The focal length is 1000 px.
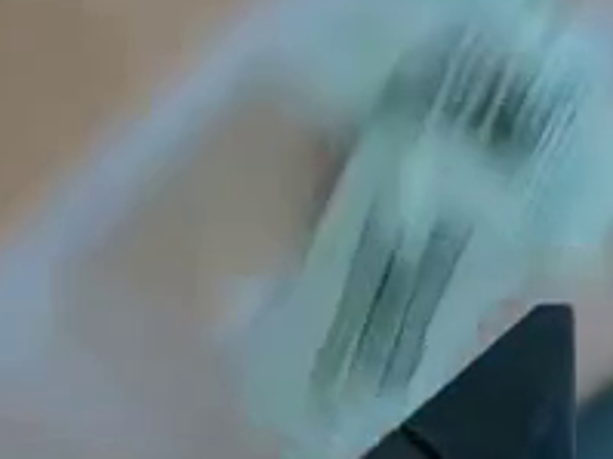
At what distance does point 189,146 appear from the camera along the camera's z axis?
0.160 meters

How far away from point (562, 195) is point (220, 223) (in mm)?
58

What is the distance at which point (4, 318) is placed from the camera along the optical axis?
17.0cm

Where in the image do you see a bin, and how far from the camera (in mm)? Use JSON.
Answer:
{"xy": [463, 195], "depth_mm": 169}

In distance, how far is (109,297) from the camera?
0.170 metres

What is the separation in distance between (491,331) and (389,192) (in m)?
0.035

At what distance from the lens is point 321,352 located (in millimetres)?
181

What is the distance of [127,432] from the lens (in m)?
0.182

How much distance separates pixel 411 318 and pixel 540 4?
6.0 cm

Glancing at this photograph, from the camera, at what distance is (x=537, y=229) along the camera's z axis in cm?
17.4

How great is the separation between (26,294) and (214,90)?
0.044 m

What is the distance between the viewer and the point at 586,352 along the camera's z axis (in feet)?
0.623

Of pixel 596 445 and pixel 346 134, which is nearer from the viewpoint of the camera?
pixel 346 134

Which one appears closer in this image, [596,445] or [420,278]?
[420,278]

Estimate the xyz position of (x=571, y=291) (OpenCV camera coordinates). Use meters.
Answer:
(0.049, 0.012, 0.182)

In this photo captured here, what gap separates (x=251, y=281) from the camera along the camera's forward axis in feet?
0.564

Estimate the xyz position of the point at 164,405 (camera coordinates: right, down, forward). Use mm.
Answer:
(-23, 30, 181)
